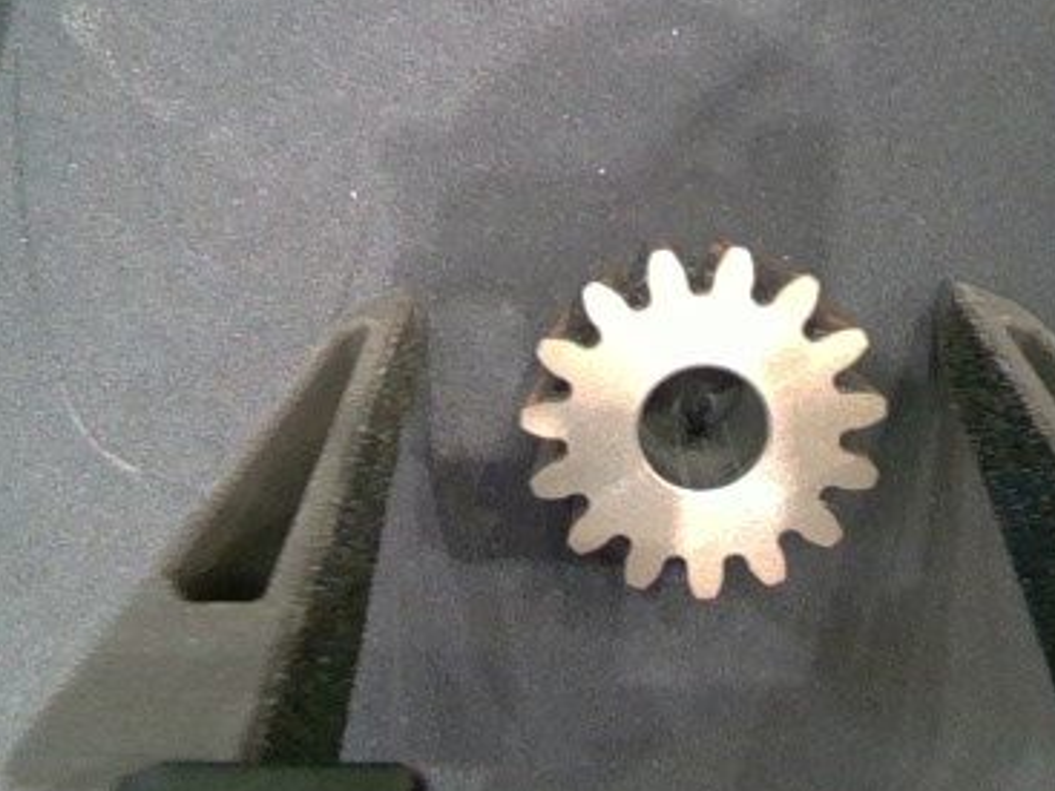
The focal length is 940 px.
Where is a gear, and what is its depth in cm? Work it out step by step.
Pixel: (699, 401)
Edge pixels: (678, 555), (734, 249)
Apparent size = √((734 − 678)² + (555 − 249)²) = 311 px
Actual size ≈ 3.7 cm
Depth = focal length × actual size ÷ apparent size = 940 × 3.7 ÷ 311 = 11.2 cm
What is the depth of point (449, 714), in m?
0.14
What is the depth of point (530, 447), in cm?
13.3
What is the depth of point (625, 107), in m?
0.12
